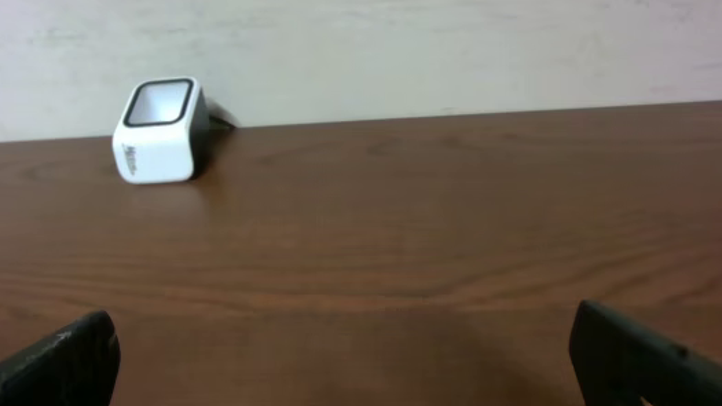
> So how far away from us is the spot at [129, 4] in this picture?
About 51.8 centimeters.
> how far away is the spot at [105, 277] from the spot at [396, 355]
About 24.9 centimeters.
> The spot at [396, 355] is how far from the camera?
About 28.8 centimeters.
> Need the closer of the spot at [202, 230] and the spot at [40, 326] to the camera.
The spot at [40, 326].
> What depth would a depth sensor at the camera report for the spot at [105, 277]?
About 36.1 centimeters.
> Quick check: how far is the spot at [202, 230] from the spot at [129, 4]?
About 31.6 centimeters.
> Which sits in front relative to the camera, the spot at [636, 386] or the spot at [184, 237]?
The spot at [636, 386].
